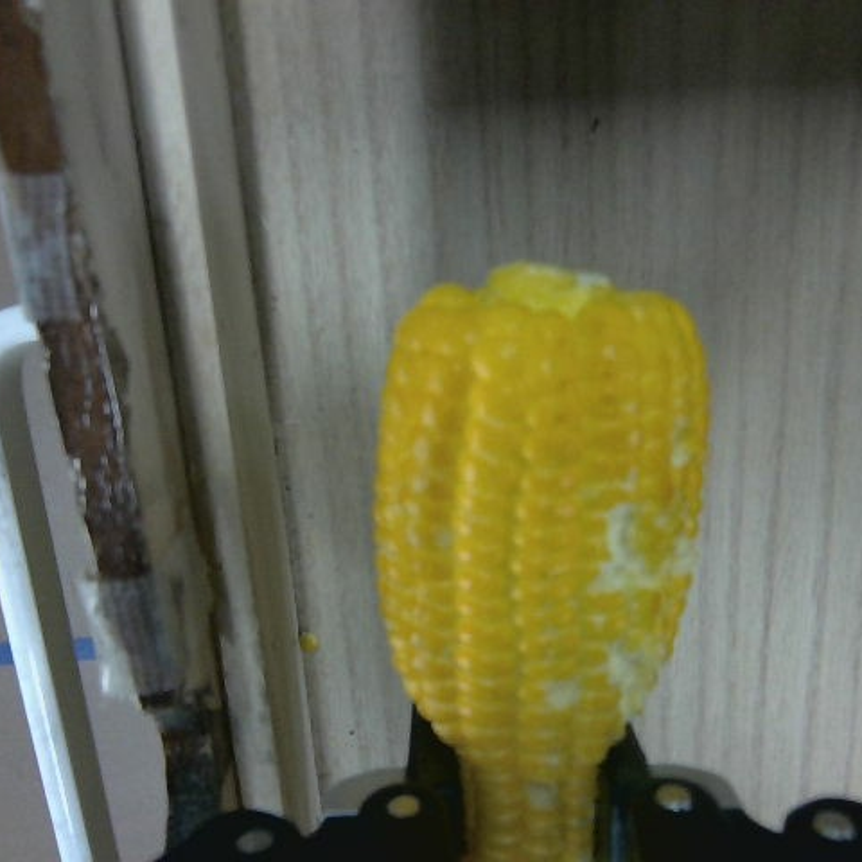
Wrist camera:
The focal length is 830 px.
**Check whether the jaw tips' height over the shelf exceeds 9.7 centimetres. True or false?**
False

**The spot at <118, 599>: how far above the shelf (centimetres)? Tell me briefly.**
Relative to the shelf, the height of the spot at <118, 599> is 7.9 centimetres.

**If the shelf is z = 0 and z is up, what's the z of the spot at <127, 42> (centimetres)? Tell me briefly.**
The spot at <127, 42> is 4.7 centimetres above the shelf.

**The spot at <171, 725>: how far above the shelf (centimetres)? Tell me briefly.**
The spot at <171, 725> is 6.8 centimetres above the shelf.

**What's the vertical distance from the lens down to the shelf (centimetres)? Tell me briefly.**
The lens's height over the shelf is 20.4 centimetres.

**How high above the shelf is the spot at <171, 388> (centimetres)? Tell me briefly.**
Measured up from the shelf, the spot at <171, 388> is at 5.4 centimetres.

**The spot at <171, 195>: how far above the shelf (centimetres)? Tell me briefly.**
The spot at <171, 195> is 4.8 centimetres above the shelf.

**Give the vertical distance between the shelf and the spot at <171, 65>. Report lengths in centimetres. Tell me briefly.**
The spot at <171, 65> is 4.6 centimetres above the shelf.

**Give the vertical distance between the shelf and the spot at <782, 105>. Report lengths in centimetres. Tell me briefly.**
The spot at <782, 105> is 0.0 centimetres above the shelf.

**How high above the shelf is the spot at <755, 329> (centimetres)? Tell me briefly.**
Measured up from the shelf, the spot at <755, 329> is at 0.0 centimetres.

